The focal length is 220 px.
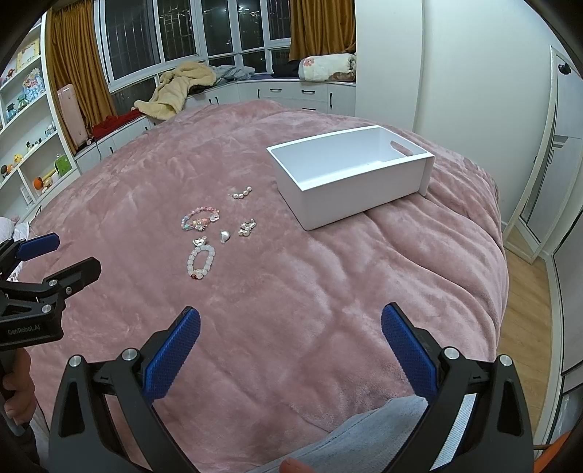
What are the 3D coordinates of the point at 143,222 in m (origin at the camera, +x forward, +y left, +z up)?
(0.444, 0.349, 0.046)

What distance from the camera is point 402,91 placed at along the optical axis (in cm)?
92.2

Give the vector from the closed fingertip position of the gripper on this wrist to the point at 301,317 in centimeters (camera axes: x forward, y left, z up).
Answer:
(14.4, -1.2, -6.0)

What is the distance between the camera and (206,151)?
0.623 metres

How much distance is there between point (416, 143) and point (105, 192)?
3.310 ft

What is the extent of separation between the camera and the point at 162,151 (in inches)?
24.86

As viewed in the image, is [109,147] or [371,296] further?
[109,147]

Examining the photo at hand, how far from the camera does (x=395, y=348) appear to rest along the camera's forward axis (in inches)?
3.44

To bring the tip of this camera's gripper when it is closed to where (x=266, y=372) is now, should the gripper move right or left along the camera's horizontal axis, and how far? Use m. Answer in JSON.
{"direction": "left", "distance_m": 0.031}

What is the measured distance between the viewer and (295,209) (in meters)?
0.394

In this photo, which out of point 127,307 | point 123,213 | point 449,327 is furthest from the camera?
point 123,213

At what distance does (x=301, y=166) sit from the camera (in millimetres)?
467

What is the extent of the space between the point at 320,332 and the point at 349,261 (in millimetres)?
123

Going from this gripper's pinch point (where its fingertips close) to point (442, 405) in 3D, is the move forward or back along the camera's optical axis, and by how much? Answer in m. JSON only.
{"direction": "back", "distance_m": 0.090}

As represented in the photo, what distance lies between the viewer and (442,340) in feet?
0.638

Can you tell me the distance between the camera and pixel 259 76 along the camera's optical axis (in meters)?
1.937

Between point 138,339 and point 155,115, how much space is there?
1.844 meters

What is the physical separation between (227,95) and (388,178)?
7.317 ft

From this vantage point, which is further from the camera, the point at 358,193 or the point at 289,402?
the point at 358,193

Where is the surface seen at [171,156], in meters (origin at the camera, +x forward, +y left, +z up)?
(0.611, 0.389, 0.275)

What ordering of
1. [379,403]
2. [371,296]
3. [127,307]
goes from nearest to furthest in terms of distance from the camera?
[379,403] → [371,296] → [127,307]

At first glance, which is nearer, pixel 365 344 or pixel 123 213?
pixel 365 344

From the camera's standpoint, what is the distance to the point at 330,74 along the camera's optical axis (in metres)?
1.339

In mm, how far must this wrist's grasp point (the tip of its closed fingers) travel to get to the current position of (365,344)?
146

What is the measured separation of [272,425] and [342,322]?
0.153m

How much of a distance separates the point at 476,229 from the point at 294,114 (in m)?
0.814

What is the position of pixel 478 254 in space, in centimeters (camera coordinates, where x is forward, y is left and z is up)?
(27.6, -31.0, -2.1)
